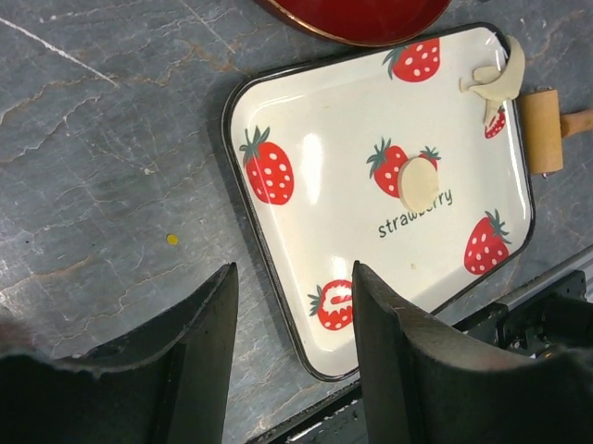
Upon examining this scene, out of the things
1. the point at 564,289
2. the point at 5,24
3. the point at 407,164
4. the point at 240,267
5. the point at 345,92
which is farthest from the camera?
the point at 564,289

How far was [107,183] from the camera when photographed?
266 mm

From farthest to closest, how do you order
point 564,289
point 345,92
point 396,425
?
point 564,289 > point 345,92 > point 396,425

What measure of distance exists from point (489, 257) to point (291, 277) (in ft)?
0.858

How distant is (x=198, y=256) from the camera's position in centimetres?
29.9

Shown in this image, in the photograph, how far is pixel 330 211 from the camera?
0.351 meters

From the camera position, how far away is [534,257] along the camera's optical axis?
52.3cm

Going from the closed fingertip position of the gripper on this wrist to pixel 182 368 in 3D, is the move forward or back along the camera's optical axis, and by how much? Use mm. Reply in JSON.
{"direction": "back", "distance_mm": 75}

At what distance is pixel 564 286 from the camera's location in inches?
21.45

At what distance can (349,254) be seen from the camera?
364 mm

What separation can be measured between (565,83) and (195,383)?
2.067 ft

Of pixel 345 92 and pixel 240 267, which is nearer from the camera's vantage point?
pixel 240 267

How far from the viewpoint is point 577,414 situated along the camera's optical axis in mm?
34

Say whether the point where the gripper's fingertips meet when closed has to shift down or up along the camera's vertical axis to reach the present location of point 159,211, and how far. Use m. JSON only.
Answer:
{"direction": "up", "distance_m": 0.026}

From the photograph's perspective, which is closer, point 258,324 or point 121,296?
point 121,296

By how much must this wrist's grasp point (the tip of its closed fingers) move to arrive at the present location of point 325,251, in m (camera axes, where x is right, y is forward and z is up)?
(0.026, 0.201, -0.006)

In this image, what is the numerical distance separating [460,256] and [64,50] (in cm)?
40.5

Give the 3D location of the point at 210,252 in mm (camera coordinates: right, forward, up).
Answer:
(-65, 304, -23)

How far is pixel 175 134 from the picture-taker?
0.285m

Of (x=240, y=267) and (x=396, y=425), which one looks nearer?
(x=396, y=425)

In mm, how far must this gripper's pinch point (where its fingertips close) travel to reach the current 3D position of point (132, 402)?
99

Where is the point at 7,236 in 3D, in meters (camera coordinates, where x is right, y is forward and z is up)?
(-0.173, 0.240, -0.009)

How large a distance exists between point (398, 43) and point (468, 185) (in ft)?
0.575

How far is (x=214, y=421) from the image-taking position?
0.103m

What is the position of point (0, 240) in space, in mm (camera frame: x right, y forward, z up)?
(-176, 239, -11)

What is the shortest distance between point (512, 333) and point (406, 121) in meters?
0.305

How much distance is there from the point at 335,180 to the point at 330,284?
0.092 meters
